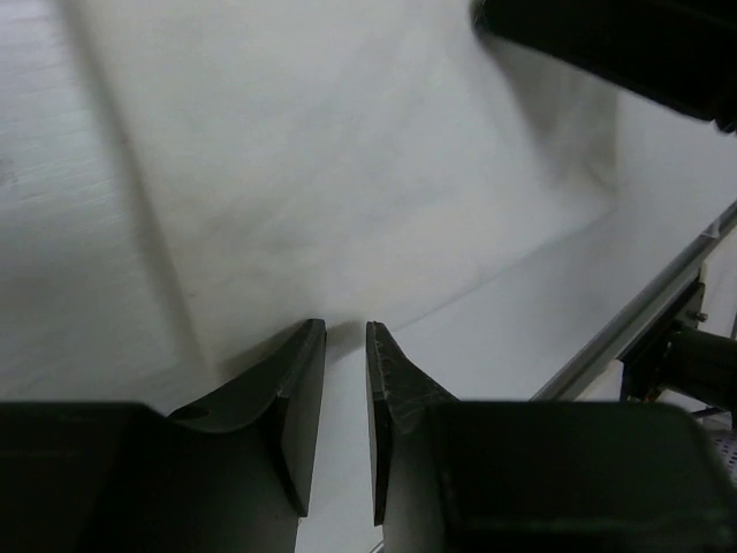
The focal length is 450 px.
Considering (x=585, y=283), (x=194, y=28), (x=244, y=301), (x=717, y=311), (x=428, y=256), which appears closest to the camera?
(x=194, y=28)

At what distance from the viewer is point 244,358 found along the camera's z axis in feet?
0.47

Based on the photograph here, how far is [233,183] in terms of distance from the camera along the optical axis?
0.13 m

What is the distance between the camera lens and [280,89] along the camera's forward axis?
0.13 m

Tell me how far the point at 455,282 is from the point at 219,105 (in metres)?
0.12

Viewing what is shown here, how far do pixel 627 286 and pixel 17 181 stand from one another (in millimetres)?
373

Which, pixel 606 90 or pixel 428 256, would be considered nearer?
pixel 428 256

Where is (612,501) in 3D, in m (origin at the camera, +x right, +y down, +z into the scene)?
(0.017, 0.015, 0.030)

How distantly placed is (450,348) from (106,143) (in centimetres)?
16.2

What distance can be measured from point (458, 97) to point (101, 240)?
5.34 inches

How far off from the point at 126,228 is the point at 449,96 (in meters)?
0.12

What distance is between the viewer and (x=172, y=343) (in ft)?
0.41

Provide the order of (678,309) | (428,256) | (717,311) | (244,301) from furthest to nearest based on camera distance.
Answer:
(717,311) > (678,309) > (428,256) > (244,301)

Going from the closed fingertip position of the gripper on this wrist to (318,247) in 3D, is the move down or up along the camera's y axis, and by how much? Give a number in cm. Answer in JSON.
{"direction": "up", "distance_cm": 2.8}

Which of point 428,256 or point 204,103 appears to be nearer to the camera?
point 204,103

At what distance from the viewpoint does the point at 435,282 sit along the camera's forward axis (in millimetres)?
193

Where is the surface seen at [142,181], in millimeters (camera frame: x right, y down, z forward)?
(-54, -25, 111)

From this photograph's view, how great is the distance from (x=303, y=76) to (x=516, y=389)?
0.21 meters

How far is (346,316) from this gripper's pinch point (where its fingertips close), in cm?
1.6

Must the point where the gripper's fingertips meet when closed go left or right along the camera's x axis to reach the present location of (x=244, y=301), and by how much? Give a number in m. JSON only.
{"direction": "left", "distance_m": 0.030}

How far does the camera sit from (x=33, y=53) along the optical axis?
0.09 meters

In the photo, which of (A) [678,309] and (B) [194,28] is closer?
(B) [194,28]

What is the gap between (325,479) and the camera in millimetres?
180

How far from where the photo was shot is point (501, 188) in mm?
207

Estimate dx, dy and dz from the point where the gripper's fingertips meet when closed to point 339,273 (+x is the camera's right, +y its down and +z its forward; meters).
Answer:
(-0.002, -0.019, 0.009)

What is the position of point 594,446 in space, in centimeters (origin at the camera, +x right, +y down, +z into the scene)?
(1.7, 1.2, 3.2)

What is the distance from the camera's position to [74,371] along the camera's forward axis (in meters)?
0.11
